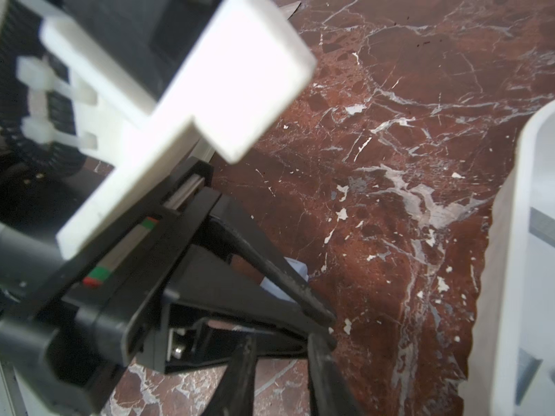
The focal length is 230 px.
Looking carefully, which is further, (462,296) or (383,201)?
(383,201)

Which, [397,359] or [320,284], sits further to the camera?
[320,284]

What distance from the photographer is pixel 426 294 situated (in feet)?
0.506

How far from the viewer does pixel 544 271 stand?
0.139 metres

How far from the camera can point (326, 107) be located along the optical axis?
0.270 meters

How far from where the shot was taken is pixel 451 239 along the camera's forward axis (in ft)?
0.546

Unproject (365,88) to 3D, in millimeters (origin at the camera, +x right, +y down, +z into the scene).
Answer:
(100, -127, 268)

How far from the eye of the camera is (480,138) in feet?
0.651

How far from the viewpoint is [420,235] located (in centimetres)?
17.3

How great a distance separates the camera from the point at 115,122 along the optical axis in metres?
0.069

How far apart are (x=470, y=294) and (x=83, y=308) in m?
0.195

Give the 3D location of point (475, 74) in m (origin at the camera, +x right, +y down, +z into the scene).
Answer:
(0.198, -0.125, 0.235)

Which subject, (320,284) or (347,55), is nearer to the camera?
(320,284)

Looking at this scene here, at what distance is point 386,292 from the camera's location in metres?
0.161

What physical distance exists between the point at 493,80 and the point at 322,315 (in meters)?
0.271

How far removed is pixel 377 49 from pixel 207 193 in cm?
30.7

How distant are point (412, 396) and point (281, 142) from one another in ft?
0.742

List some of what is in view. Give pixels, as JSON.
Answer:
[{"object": "pale lilac block", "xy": [276, 289]}]
